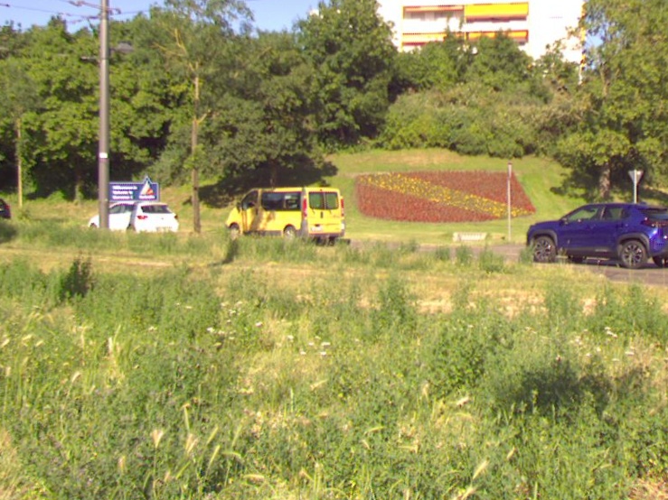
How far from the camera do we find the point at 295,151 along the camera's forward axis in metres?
44.7

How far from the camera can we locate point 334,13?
53225mm

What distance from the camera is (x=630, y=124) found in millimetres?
44872

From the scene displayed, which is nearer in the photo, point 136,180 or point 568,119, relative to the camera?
point 568,119

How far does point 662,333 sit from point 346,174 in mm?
43163

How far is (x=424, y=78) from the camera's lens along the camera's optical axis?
58.1 metres

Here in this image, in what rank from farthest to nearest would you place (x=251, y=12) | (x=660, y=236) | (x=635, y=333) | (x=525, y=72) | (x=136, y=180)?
(x=525, y=72), (x=136, y=180), (x=251, y=12), (x=660, y=236), (x=635, y=333)

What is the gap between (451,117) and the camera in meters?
52.9

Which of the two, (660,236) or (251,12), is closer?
(660,236)

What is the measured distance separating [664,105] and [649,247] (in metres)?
26.3

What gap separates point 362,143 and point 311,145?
7.48 meters

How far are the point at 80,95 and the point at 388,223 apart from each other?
22.9 metres

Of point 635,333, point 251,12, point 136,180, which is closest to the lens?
point 635,333

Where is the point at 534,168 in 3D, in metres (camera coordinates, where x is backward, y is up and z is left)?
(-51.35, 4.61, -11.65)

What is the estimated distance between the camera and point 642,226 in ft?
67.7

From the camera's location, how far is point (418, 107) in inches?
2190

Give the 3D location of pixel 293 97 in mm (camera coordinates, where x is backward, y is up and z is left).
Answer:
(-43645, 7224, 1920)

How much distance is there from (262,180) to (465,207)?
1318 centimetres

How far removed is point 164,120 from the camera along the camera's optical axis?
5590 centimetres

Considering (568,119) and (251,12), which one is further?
(568,119)

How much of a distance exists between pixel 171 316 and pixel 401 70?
50.8 m

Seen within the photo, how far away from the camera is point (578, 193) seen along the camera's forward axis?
4789cm

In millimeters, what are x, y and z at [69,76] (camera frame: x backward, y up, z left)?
(-53189, 9868, 15302)
